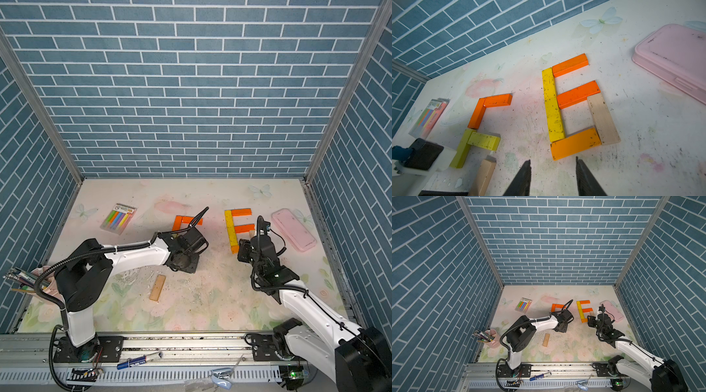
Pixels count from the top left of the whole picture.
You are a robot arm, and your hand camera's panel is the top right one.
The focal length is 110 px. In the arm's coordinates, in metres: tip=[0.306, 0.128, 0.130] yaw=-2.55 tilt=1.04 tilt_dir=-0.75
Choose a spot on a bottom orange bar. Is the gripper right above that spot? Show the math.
Bottom orange bar: pixel (575, 144)
Where the gripper would land: (575, 168)
Offset right in the picture ≈ 0.006 m
Offset up in the picture ≈ 0.034 m
Picture right, in the arm's axes = (cos(yaw), sin(yaw)) = (cos(-2.55), sin(-2.55)) = (-0.830, -0.558)
Picture up, in the arm's axes = (-sin(yaw), cos(yaw)) = (0.558, -0.830)
Move = offset right * picture right + offset up * picture up = 0.006 * (-0.830, -0.558) + 0.034 * (0.558, -0.830) = (0.014, -0.032) m
Target = tip + move = (0.306, 0.128) + (0.014, -0.032) = (0.320, 0.096) m
Distance to move = sqrt(0.014^2 + (-0.032)^2) = 0.035 m
Lined up (within 0.02 m)? 0.035 >= 0.02, so no
